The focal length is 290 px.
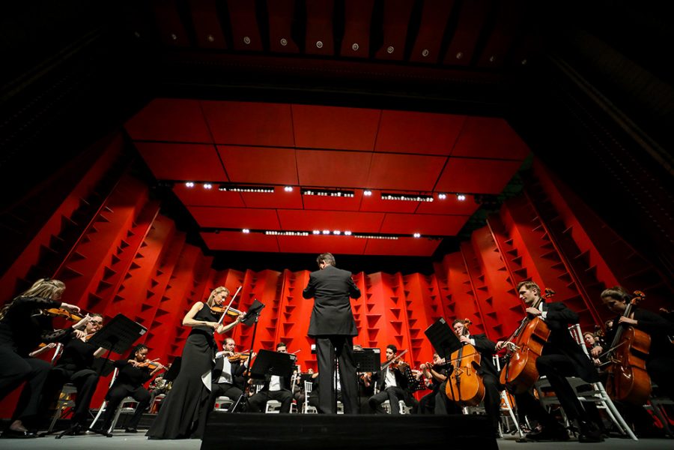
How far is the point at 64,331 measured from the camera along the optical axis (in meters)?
3.48

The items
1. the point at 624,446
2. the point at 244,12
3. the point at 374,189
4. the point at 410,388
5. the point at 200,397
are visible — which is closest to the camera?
the point at 624,446

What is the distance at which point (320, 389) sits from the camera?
7.91 feet

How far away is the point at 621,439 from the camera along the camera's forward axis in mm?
2672

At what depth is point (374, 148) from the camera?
5.71 m

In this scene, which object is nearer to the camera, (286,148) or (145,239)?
(286,148)

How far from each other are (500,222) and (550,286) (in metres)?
2.19

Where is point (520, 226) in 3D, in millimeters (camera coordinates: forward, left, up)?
(6312, -4000, -41)

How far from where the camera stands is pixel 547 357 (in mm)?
2783

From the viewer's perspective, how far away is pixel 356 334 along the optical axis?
2.66m

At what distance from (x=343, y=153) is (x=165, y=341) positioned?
6.07 meters

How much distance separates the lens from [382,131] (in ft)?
17.6

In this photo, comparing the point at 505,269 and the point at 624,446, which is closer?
the point at 624,446

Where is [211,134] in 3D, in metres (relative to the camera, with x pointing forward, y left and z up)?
(5.45, 2.36, 1.69)

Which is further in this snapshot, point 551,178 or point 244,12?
point 551,178

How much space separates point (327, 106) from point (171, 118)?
2.81 m

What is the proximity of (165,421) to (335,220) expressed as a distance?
5789 millimetres

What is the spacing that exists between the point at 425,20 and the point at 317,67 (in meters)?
1.62

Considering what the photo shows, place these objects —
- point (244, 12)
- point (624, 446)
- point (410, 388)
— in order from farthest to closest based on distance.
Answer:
1. point (410, 388)
2. point (244, 12)
3. point (624, 446)

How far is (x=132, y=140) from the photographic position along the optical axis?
18.4 ft

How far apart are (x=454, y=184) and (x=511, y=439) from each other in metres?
4.85

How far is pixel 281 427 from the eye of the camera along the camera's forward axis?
1465mm

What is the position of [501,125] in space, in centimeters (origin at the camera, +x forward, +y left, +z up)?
(517, -293, 177)
